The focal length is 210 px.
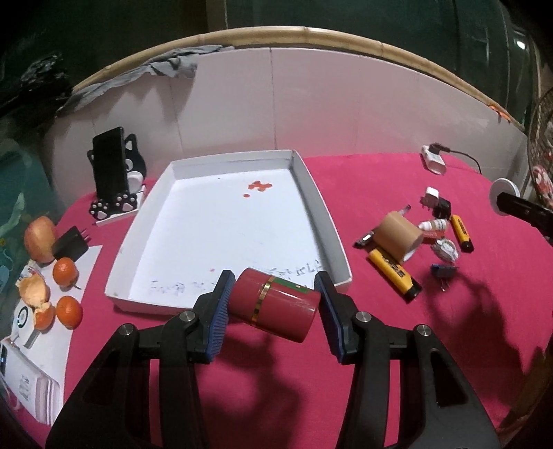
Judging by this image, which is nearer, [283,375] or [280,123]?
[283,375]

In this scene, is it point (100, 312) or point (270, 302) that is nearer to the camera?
point (270, 302)

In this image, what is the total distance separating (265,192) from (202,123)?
19.6 centimetres

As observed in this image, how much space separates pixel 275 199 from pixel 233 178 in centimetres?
10.7

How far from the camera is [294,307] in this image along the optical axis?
90mm

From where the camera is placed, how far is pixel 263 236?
0.905 ft

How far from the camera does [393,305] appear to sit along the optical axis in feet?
0.626

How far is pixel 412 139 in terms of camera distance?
474mm

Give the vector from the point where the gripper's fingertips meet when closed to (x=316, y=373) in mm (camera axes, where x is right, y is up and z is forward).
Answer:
(37, -92, 18)

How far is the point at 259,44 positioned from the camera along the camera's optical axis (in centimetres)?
31.4

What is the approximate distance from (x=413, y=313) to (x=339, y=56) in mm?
469

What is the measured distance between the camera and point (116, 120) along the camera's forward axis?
309 millimetres

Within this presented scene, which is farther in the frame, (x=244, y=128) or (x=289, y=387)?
(x=244, y=128)

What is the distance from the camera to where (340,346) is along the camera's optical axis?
0.066 metres

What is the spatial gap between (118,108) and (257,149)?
0.321m

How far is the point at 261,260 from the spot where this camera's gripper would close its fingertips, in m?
0.116

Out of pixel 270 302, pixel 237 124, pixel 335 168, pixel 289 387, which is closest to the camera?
pixel 270 302

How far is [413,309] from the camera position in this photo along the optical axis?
0.182 metres

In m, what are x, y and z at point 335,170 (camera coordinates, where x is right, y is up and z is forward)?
(0.127, 0.116, 0.415)

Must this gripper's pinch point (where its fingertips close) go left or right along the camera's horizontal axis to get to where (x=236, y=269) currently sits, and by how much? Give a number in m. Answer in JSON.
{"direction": "left", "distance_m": 0.042}

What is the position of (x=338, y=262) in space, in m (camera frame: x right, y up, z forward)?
(0.067, -0.038, 0.211)

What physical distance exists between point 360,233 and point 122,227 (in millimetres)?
377

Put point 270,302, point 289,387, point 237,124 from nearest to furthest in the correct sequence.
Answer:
point 270,302
point 289,387
point 237,124

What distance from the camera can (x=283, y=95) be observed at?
1.201 feet

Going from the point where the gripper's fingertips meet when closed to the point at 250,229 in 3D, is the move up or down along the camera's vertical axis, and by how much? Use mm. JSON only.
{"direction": "up", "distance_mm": 30}

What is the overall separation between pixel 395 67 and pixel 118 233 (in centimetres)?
68.0

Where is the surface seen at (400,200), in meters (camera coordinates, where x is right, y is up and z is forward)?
(0.228, 0.047, 0.331)
